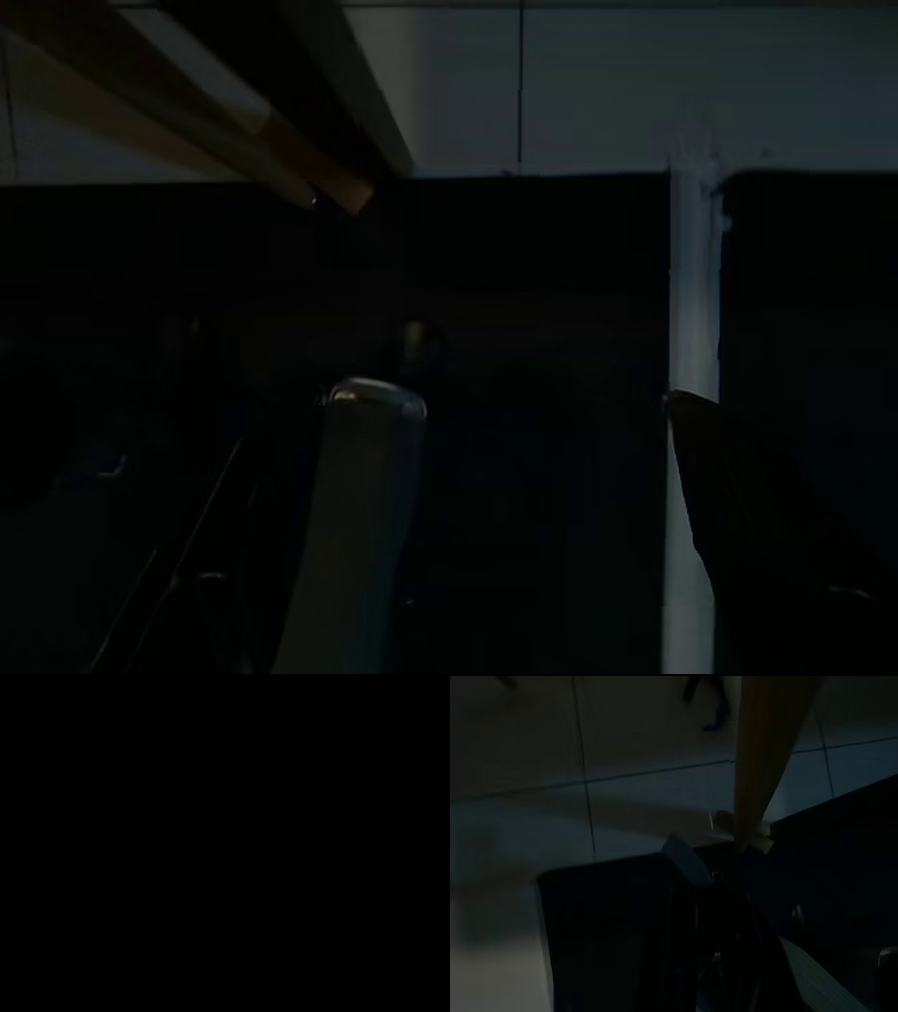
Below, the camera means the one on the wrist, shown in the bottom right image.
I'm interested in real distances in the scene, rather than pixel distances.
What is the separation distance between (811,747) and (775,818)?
23.0 centimetres

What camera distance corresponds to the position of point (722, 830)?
683 mm

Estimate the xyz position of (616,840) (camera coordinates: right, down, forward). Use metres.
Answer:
(-0.144, -0.006, 0.675)

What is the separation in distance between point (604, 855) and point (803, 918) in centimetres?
49.0

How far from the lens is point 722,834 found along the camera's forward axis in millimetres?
682

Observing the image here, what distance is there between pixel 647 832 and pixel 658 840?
34 mm

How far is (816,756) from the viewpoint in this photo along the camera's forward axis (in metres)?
0.739

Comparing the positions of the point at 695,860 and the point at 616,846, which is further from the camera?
the point at 616,846

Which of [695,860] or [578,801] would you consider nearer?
[695,860]

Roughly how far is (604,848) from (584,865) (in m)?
0.061

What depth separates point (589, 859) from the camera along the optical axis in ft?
2.179

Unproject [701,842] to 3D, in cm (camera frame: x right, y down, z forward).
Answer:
(5.6, -0.1, 67.8)

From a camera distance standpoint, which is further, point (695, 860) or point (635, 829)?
point (635, 829)

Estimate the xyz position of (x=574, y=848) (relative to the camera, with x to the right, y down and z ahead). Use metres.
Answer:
(-0.239, 0.010, 0.665)

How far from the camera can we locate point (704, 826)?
26.96 inches

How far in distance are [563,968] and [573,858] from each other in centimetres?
24.1

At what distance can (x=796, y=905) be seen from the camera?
67.8 cm

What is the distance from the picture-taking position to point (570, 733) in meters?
0.715

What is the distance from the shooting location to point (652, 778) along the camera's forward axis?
2.316 feet

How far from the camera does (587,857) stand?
2.185 ft

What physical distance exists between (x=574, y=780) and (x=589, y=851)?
18.1 cm
